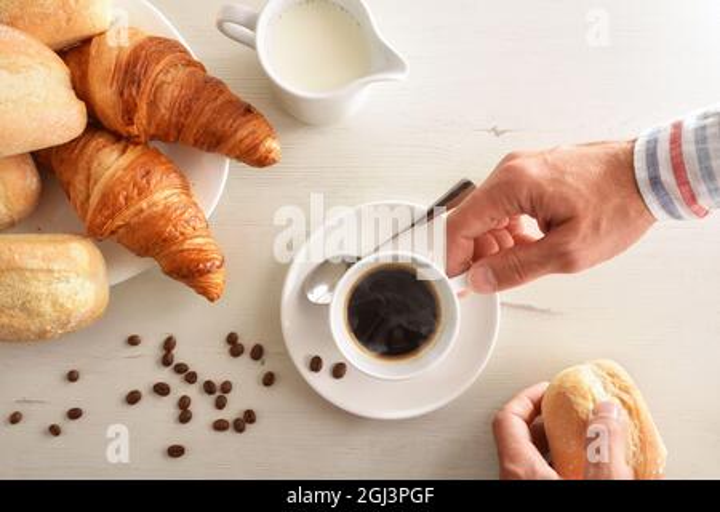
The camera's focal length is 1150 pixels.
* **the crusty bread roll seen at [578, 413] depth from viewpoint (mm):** 751
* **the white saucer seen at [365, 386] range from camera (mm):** 788
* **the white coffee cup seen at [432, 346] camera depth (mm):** 758
